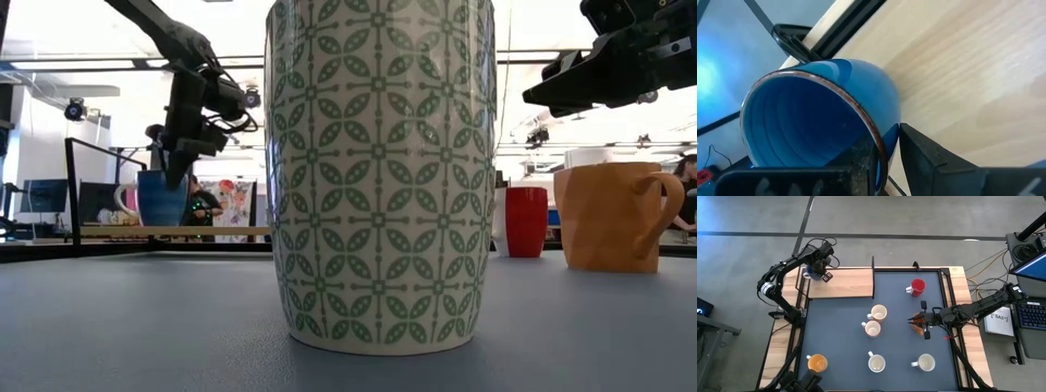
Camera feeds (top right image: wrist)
Still short of the cup at (x=828, y=130) after the jaws advance 20 millimetres straight ahead? Answer: yes
From the jaws, how far left or right is the cup at (x=828, y=130) (millimetres)? Leave out the unit. Positive means right. Answer: -48
What vertical offset, in the gripper frame, lies between the cup at (x=828, y=130) and the gripper's approach axis (millimetres)? Leave out the unit. Positive means down. Answer: +20
